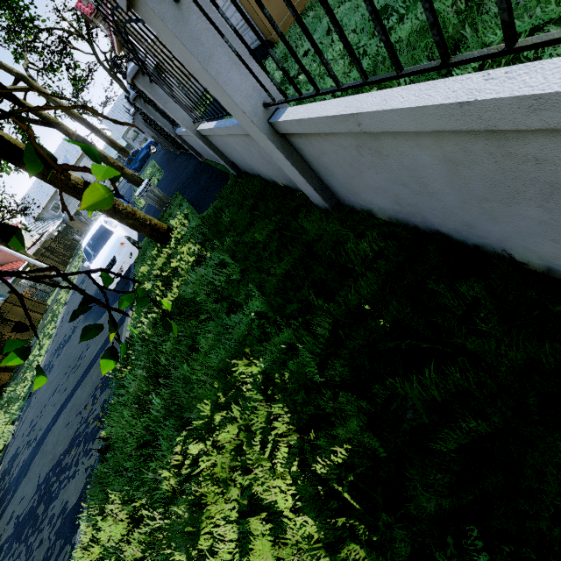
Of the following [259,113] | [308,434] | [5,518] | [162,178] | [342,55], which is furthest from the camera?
[162,178]

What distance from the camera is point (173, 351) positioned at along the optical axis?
427 cm

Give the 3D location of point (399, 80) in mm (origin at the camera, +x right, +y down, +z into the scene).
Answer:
(1350, -2276, 3188)

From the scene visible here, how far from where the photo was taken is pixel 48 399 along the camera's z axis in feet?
27.5

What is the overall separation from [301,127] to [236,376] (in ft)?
7.96

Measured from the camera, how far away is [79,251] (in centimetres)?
2983

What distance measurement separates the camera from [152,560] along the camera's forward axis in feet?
8.33

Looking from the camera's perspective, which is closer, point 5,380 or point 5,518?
point 5,518

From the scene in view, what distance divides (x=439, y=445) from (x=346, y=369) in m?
0.73

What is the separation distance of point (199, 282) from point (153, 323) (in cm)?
136

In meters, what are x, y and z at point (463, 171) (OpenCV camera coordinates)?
(0.91, -0.54, 1.40)

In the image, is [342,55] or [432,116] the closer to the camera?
[432,116]

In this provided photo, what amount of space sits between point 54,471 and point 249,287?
5.60m

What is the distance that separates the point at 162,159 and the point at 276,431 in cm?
1951

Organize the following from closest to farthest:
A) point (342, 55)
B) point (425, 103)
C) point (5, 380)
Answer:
point (425, 103)
point (342, 55)
point (5, 380)

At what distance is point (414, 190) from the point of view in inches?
74.0

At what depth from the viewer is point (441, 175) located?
1546 mm

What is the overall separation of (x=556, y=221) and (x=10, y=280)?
40.3 metres

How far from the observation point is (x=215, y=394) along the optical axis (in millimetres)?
3281

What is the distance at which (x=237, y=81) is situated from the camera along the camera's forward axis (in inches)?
91.8

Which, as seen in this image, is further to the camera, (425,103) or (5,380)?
(5,380)

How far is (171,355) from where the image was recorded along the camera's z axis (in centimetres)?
425

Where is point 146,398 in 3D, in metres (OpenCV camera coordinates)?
(-1.91, 1.68, 4.00)
